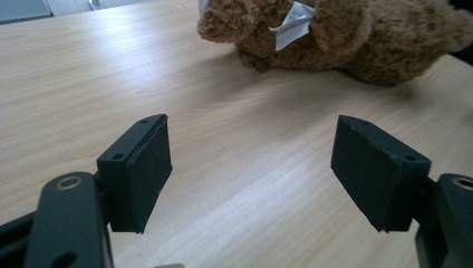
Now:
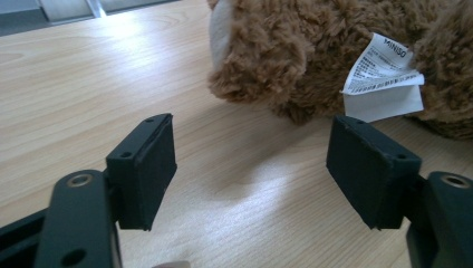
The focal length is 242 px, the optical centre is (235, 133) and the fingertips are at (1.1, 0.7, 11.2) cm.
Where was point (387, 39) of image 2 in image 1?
[303, 5]
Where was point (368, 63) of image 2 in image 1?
[292, 18]
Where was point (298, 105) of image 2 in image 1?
[259, 57]
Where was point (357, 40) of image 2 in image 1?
[286, 6]
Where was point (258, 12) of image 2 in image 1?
out of view
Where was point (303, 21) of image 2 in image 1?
out of view
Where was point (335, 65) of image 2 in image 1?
[276, 23]
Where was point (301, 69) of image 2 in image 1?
[248, 17]
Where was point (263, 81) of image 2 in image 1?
[226, 22]
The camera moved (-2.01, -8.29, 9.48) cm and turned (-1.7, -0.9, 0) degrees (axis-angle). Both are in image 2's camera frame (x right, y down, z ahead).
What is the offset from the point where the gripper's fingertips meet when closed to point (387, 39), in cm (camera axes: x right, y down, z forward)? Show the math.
Match in image 1: (303, 5)
Lens distortion: small
Corrected for the turn = (303, 5) rotated by (1.7, 0.9, 0) degrees = (308, -5)
Shift in x = 308 - 387 = -79 px
Pixels from centre = 308 - 235 = 73 px
Depth = (focal length * move right - pixels from centre * move ahead) / shift = (242 * (-2.01) - 73 * 9.48) / (-79) = (-486.42 - 692.04) / (-79) = -1178.46 / (-79) = 14.9 cm
Right of the camera = (x - centre x) * depth / focal length = (387 - 235) * 14.9 / 242 = 9.4 cm
Down from the camera = (y - centre y) * depth / focal length = (39 - 133) * 14.9 / 242 = -5.8 cm
From the fingertips = (right, down, depth) - fingertips = (9.4, -5.8, 14.9) - (1.1, 0.7, 11.2) = (8.3, -6.5, 3.7) cm
Between the fingers? no
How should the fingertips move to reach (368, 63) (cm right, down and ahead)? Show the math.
Match in image 1: (292, 18)
Lens distortion: small
Corrected for the turn = (292, 18) rotated by (1.7, 0.9, 0) degrees = (297, 9)
Shift in x = 297 - 368 = -71 px
Pixels from centre = 297 - 235 = 62 px
Depth = (focal length * move right - pixels from centre * move ahead) / shift = (242 * (-2.01) - 62 * 9.48) / (-71) = (-486.42 - 587.76) / (-71) = -1074.18 / (-71) = 15.1 cm
Right of the camera = (x - centre x) * depth / focal length = (368 - 235) * 15.1 / 242 = 8.3 cm
Down from the camera = (y - centre y) * depth / focal length = (63 - 133) * 15.1 / 242 = -4.4 cm
From the fingertips = (right, down, depth) - fingertips = (8.3, -4.4, 15.1) - (1.1, 0.7, 11.2) = (7.2, -5.1, 3.9) cm
Between the fingers? no
